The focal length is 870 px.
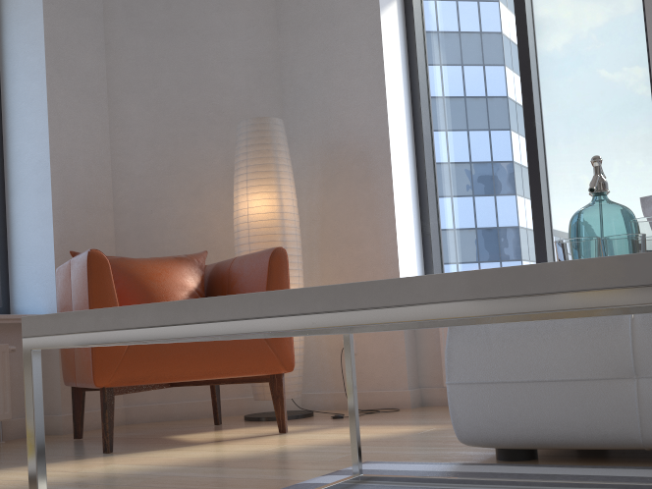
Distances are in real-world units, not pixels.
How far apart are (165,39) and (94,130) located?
684 mm

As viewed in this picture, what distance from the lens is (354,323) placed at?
1.05m

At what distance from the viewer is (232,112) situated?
496 cm

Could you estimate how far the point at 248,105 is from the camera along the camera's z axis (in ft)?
16.4

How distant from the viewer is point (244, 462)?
9.16ft

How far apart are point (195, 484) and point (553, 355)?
41.0 inches

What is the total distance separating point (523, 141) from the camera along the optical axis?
4.84m

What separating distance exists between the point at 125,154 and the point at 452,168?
1838 mm

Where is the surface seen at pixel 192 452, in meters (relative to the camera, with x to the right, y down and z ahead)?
(-0.49, 0.77, 3.16)

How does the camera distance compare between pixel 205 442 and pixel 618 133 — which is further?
pixel 618 133

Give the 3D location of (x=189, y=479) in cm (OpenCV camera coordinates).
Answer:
(-40, 69, 249)

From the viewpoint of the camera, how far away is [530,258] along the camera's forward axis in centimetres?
477

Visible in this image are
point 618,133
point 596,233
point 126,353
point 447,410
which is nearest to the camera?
point 596,233

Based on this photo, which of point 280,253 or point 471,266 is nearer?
point 280,253

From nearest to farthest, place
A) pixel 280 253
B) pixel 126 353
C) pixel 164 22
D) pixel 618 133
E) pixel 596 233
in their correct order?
pixel 596 233
pixel 126 353
pixel 280 253
pixel 618 133
pixel 164 22

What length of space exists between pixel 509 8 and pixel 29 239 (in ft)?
9.41

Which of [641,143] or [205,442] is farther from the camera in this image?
[641,143]

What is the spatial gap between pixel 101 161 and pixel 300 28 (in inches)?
53.8

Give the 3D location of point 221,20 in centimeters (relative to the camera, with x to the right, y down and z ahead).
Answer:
(-60, -128, 501)

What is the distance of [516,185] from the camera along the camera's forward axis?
4843 mm

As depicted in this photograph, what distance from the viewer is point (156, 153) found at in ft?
15.8

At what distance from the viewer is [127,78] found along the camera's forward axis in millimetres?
4820

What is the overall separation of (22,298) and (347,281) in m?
1.72
